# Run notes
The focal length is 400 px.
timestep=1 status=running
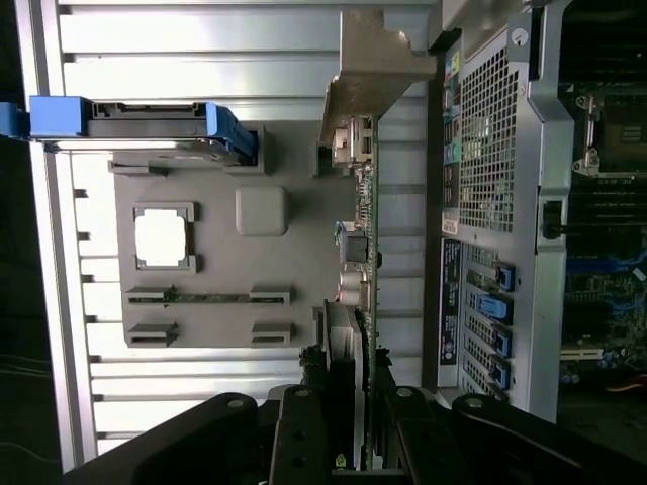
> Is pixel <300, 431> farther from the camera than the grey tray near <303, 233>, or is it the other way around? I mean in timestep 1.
grey tray near <303, 233>
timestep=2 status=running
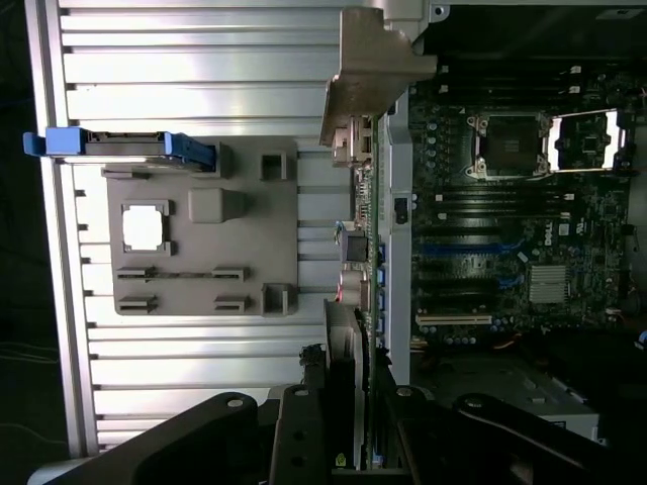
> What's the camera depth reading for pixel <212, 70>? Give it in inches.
17.6
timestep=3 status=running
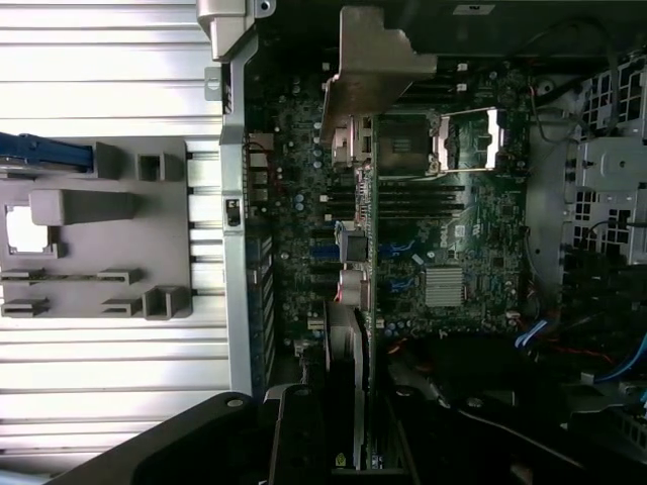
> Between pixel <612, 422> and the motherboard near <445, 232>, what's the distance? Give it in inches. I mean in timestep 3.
10.0
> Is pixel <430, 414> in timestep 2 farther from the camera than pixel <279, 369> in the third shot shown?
No.
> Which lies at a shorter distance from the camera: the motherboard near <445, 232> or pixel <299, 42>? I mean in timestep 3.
pixel <299, 42>
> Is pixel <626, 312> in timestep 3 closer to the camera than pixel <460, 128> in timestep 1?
No.
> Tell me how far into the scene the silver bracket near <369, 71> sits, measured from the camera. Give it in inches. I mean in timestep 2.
3.9
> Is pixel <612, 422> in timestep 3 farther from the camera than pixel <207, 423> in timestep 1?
Yes.
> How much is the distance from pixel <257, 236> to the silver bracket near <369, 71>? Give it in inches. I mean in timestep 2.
15.0
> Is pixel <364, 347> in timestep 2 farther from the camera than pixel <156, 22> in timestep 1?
No.
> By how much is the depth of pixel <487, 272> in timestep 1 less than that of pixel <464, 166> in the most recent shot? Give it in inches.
6.1
